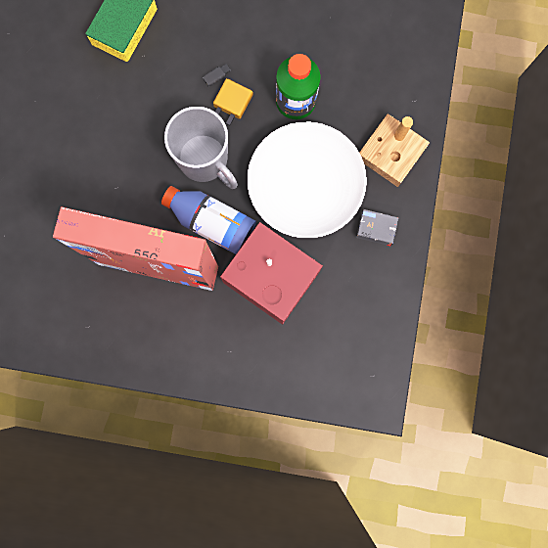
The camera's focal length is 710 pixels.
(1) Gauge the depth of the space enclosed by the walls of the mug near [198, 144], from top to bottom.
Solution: 9 centimetres
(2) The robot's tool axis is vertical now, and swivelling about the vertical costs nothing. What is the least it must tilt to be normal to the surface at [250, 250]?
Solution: 0°
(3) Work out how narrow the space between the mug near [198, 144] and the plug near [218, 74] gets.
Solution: 7 centimetres
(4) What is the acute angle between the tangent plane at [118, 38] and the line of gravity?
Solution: 90°
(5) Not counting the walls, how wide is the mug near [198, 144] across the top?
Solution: 8 centimetres
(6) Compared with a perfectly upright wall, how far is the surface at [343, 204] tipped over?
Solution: 45°
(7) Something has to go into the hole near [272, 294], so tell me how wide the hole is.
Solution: 3 centimetres
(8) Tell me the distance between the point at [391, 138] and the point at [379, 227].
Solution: 13 centimetres
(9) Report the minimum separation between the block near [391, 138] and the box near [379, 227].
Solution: 5 centimetres
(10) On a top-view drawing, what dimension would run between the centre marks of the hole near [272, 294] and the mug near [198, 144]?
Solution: 23 centimetres
